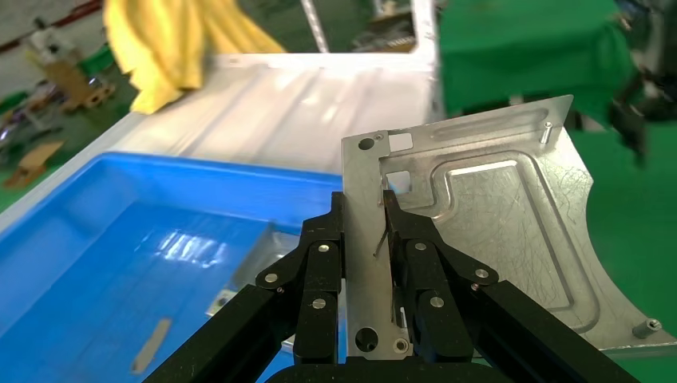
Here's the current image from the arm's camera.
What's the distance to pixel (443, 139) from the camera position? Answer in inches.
7.8 in.

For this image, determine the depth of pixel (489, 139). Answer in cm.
19.7 cm.

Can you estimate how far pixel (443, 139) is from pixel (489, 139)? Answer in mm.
26 mm.

